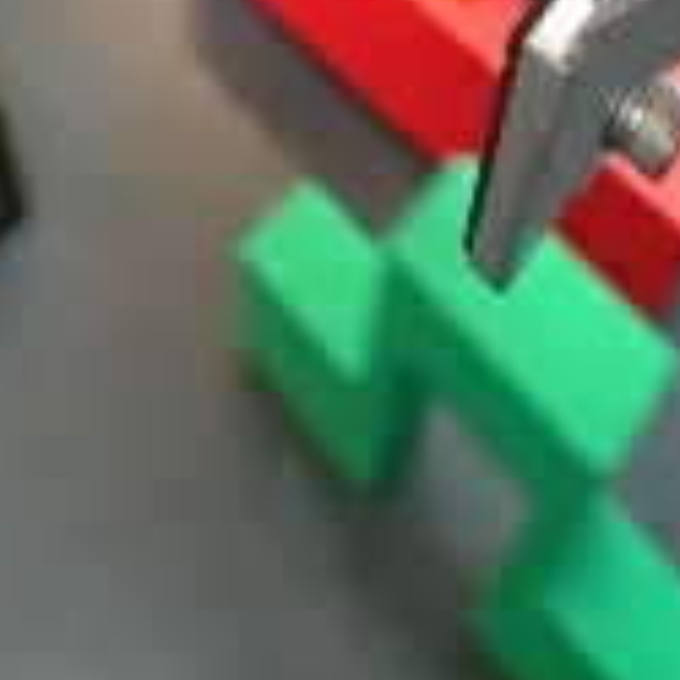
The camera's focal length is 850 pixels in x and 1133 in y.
What distance is the spot at pixel <655, 296> from the camera at?
roughly 11.4 inches
the depth at the spot at pixel <78, 198>?
roughly 12.4 inches
How far off is the spot at pixel <220, 301> from the spot at pixel <285, 622>?
roughly 3.5 inches
Give me the range from the camera to the spot at pixel <601, 13>.
roughly 4.1 inches
What distance separates the spot at pixel <459, 486> from the camera?
roughly 11.3 inches
